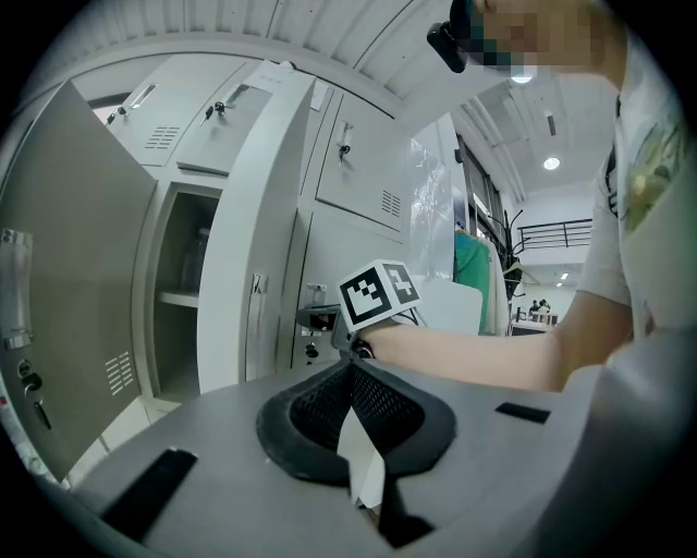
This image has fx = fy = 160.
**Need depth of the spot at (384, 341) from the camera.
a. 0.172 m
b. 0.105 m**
a

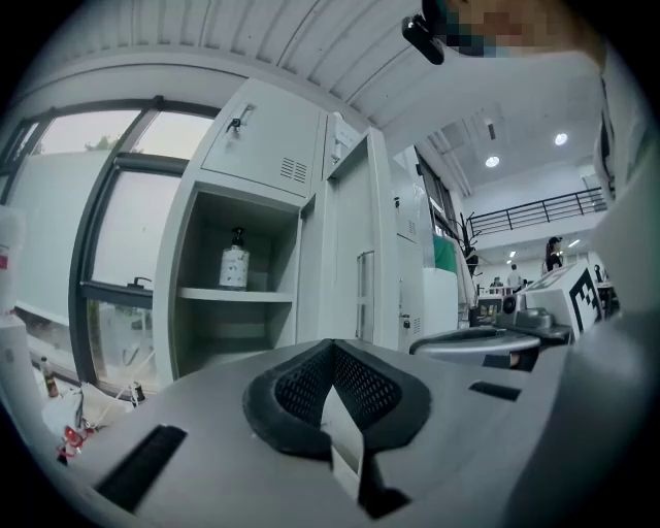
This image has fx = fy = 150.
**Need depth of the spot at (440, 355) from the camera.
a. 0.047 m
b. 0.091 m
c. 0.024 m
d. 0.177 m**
b

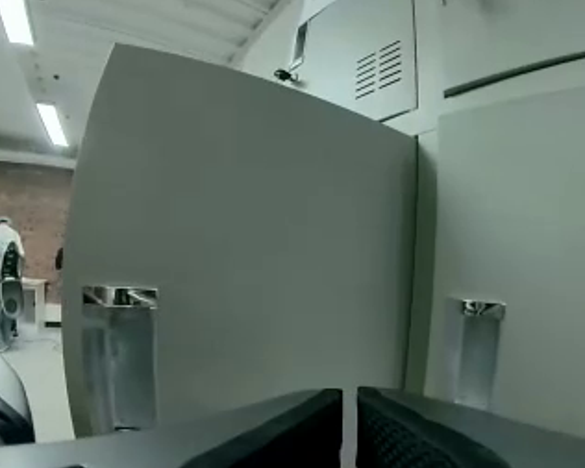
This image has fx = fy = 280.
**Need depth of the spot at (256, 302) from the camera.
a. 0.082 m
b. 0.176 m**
b

